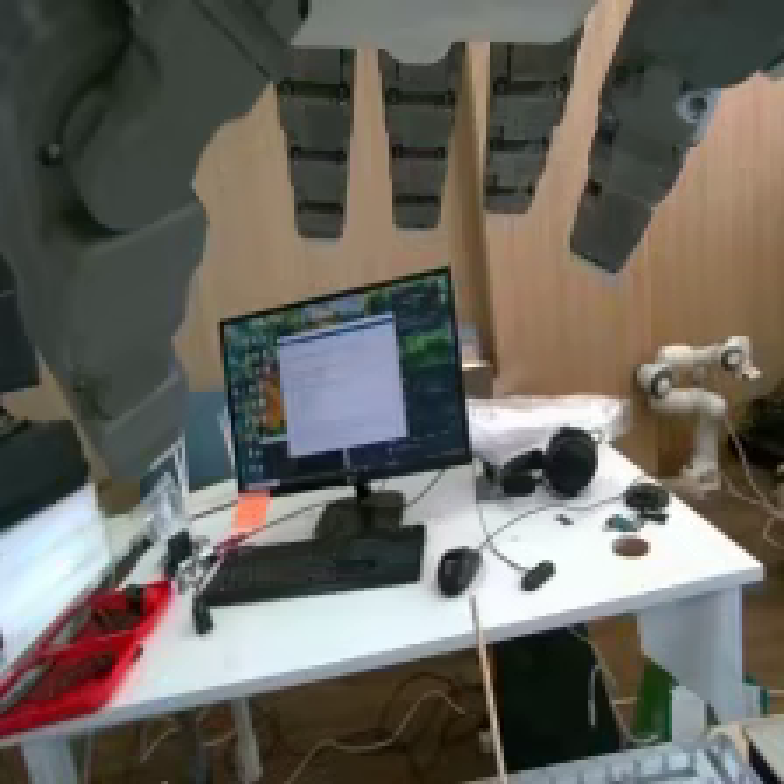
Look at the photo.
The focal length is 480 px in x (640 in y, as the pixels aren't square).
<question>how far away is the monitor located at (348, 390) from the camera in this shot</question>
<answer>Approx. 107.4 centimetres</answer>
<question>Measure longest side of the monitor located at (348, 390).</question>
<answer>Approx. 53.3 centimetres</answer>
